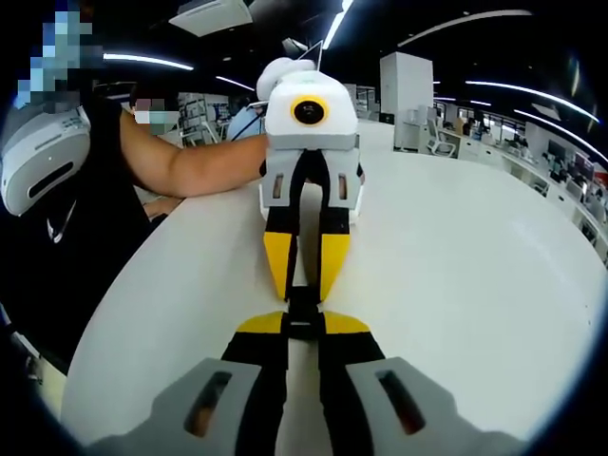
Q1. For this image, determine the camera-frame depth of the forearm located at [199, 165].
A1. about 30.3 centimetres

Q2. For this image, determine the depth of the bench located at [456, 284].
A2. about 13.5 centimetres

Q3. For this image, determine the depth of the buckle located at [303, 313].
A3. about 13.1 centimetres

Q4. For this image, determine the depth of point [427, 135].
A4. about 278.8 centimetres

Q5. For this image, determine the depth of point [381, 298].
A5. about 13.8 centimetres

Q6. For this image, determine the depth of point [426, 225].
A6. about 21.5 centimetres

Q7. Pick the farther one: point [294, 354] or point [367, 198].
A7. point [367, 198]

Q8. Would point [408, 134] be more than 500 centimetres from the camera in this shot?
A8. nope

